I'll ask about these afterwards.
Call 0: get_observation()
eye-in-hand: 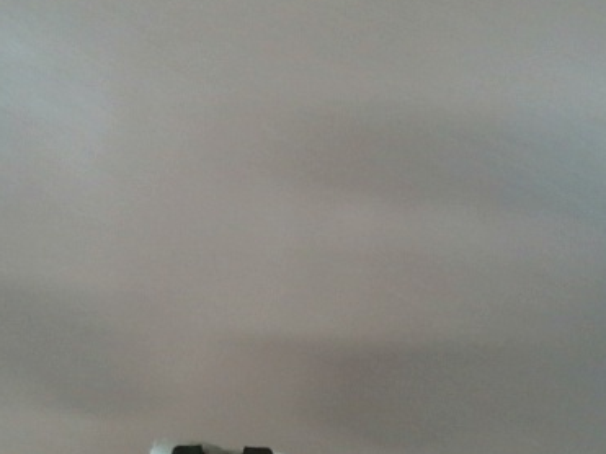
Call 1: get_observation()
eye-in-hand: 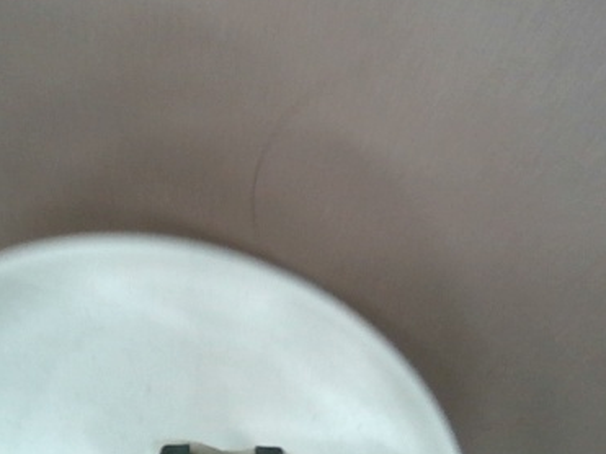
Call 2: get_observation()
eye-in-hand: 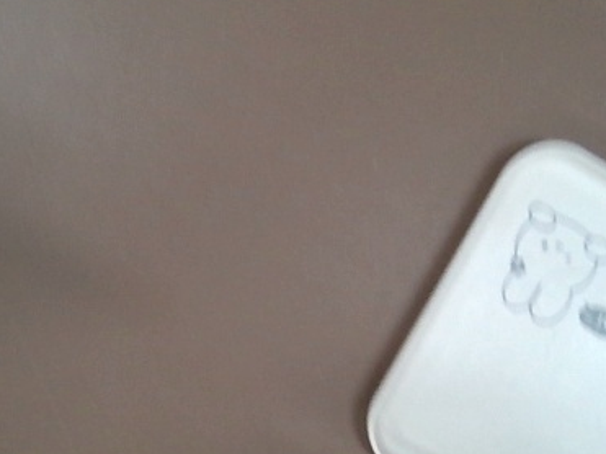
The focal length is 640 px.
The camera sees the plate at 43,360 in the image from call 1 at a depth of 172 mm.
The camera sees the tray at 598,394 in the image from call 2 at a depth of 380 mm.
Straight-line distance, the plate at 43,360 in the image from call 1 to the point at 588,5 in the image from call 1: 172 mm.
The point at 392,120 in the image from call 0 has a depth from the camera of 240 mm.
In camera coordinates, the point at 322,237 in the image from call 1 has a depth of 184 mm.
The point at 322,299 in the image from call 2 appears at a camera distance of 375 mm.
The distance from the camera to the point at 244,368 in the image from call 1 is 176 mm.
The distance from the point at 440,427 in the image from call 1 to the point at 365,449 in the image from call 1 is 23 mm.
